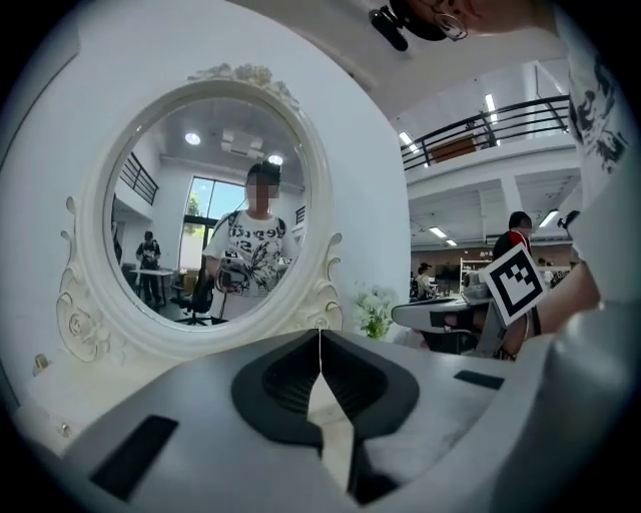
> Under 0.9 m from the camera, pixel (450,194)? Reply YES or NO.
NO
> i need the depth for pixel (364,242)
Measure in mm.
Pixel (364,242) sits about 494 mm away.
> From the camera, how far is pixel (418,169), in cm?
231.9 cm or so.
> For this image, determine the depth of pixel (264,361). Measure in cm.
6.2 cm, roughly.
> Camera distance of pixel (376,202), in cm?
Maybe 55.9 cm.
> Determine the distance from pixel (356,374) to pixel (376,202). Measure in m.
The distance is about 0.596 m.
